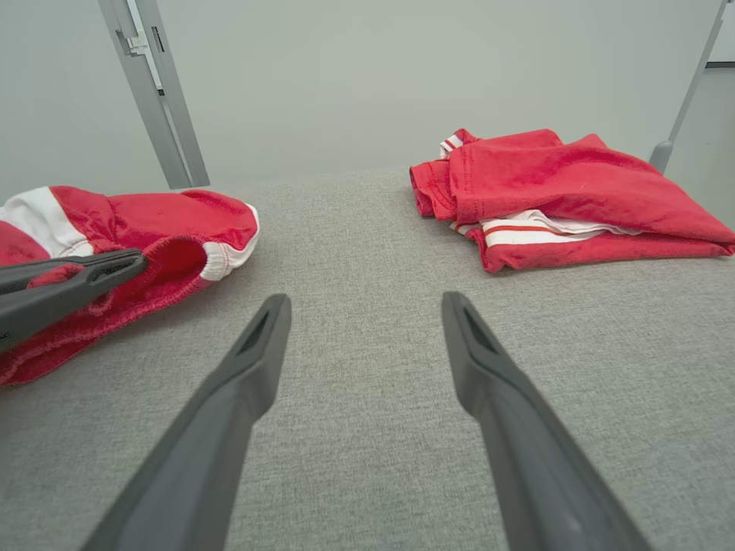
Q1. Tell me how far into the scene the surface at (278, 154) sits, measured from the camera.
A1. About 701 mm.

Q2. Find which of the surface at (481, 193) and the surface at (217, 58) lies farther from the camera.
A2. The surface at (217, 58).

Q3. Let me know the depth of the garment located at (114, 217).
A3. About 227 mm.

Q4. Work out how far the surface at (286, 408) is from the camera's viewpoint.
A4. About 182 mm.

